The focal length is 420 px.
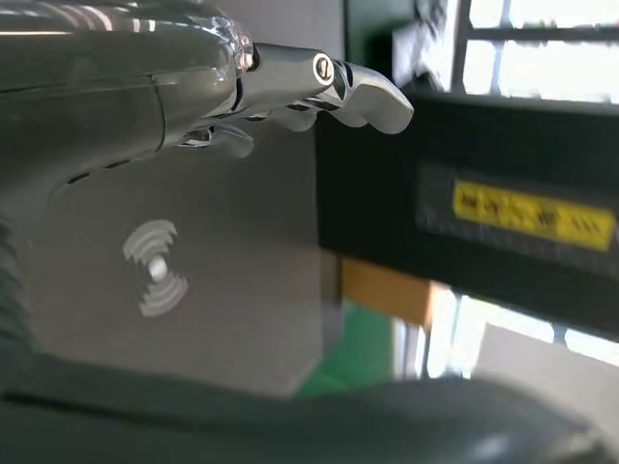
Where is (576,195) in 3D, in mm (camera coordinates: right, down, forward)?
(162, -22, 253)

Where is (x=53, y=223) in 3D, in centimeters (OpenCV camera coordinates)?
(-11.4, -0.4, 18.3)

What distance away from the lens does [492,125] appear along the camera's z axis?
0.871 feet

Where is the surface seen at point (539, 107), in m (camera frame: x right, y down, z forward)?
(0.136, -0.074, 0.248)

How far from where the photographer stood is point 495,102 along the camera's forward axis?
26.1 cm

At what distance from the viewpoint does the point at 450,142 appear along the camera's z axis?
0.937 ft

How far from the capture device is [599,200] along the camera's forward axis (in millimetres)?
247

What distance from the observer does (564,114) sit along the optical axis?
0.241 metres

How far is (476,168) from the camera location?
0.282 m

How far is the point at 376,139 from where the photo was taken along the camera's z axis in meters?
0.317

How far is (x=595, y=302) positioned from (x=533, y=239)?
0.181 ft

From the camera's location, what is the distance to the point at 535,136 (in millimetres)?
254

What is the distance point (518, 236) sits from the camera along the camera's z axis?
0.283 metres
